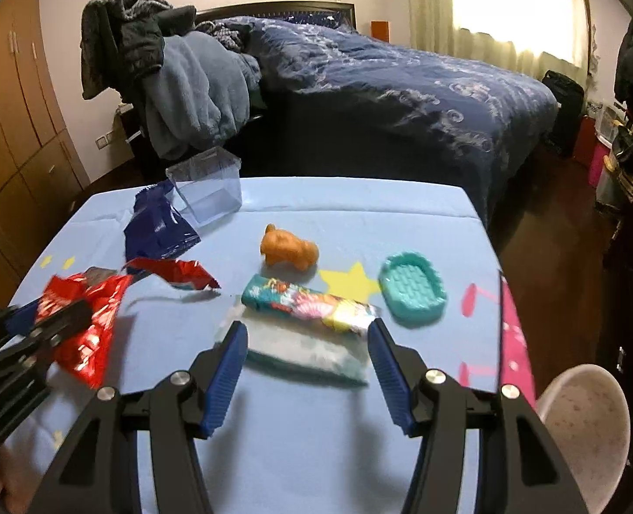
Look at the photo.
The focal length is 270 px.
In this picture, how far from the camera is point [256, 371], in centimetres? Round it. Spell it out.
Fourteen centimetres

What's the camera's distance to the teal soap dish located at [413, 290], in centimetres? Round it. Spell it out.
Seventeen centimetres

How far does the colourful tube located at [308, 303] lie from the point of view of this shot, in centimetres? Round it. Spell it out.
Fifteen centimetres

